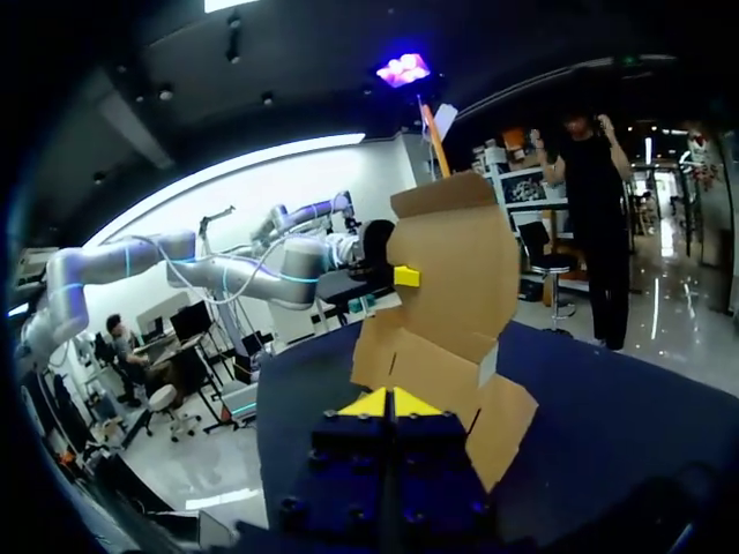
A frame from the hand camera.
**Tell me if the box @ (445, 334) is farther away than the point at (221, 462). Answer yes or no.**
No

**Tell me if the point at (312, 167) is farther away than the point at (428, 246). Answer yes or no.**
Yes

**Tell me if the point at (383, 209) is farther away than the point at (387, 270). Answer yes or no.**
Yes

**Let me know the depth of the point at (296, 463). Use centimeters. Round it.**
Approx. 32 centimetres

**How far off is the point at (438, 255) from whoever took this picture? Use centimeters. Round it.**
Approx. 30 centimetres

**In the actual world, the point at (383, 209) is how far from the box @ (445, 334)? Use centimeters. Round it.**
Approx. 348 centimetres

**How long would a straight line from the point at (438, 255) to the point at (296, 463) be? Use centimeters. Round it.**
Approx. 41 centimetres

